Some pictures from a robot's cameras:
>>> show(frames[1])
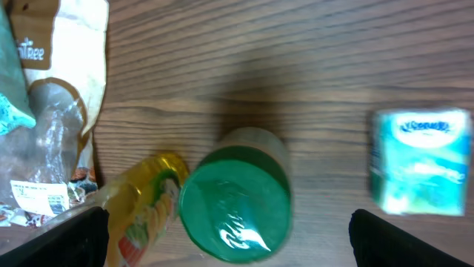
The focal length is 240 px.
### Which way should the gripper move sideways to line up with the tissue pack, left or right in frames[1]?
right

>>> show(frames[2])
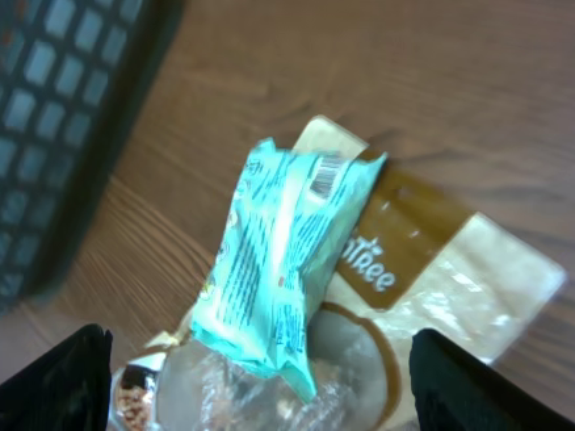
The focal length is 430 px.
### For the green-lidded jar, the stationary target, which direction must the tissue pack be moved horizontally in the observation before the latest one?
left

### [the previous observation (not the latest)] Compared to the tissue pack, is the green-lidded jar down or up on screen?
down

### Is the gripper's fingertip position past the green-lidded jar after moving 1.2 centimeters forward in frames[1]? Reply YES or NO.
NO

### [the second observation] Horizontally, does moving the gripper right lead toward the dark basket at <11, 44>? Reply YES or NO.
NO

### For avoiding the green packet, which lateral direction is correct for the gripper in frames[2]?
left

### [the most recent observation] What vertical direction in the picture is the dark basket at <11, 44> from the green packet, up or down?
up

